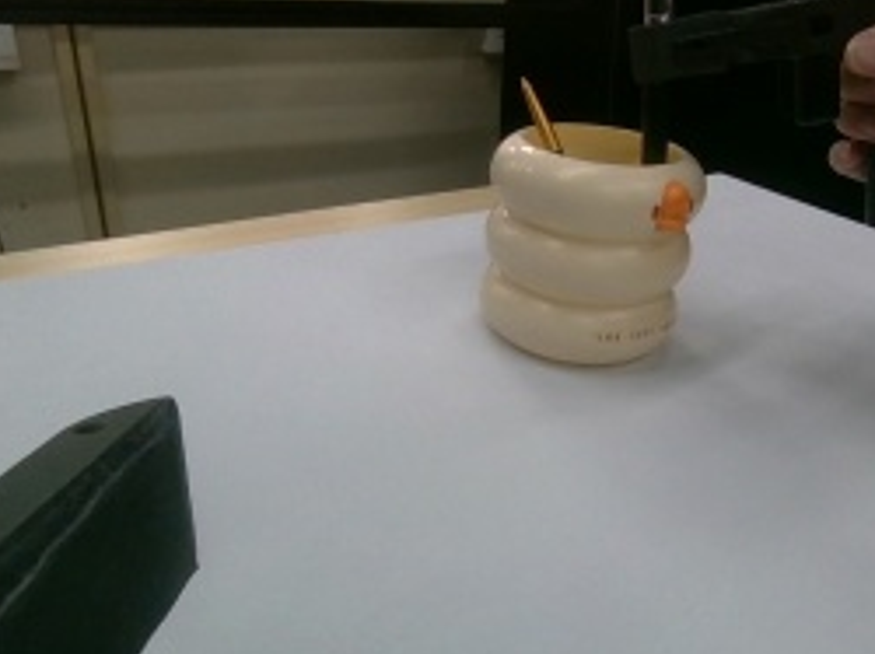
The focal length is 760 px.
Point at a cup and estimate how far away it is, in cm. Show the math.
Pixel: (589, 222)
Opposite edges: (489, 236), (688, 252)
Apparent size = √((688 - 489)² + (252 - 236)²) = 200 px
True size ≈ 9.3 cm
Distance from the camera = focal length × true size / apparent size = 760 × 9.3 / 200 = 35.3 cm
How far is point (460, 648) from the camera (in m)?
0.220
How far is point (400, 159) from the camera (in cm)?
178.9
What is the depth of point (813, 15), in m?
0.295
